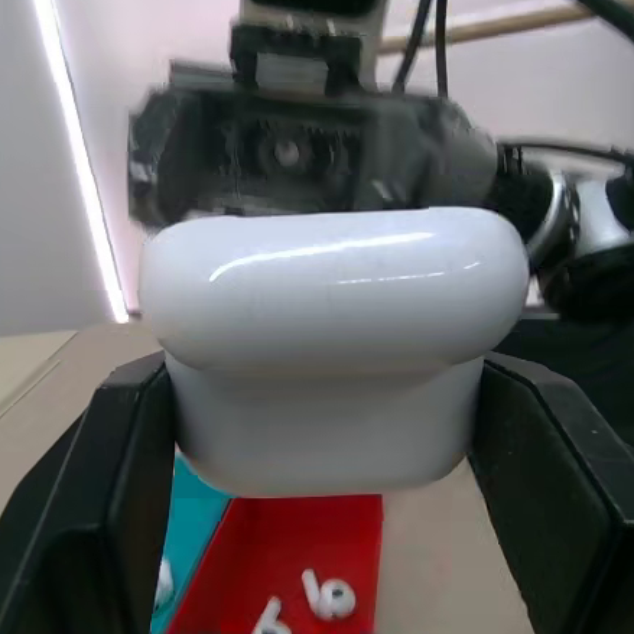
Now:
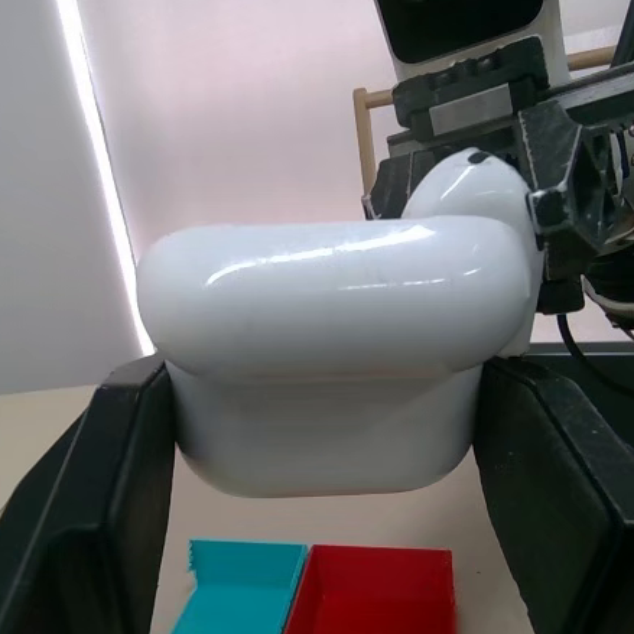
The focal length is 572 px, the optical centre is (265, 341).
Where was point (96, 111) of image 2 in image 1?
[62, 60]
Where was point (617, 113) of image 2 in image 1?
moved
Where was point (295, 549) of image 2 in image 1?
hidden
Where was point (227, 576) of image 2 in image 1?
[187, 490]
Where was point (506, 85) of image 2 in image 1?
moved
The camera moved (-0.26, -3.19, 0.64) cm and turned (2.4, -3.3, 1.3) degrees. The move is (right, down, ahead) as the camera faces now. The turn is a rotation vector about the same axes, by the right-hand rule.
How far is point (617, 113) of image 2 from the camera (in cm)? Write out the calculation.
Same point in image 1: it moved, so can't triangulate
Depth ≈ 11.7 cm
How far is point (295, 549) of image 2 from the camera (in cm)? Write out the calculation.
Same point in image 1: hidden, so can't triangulate
Depth ≈ 30.3 cm
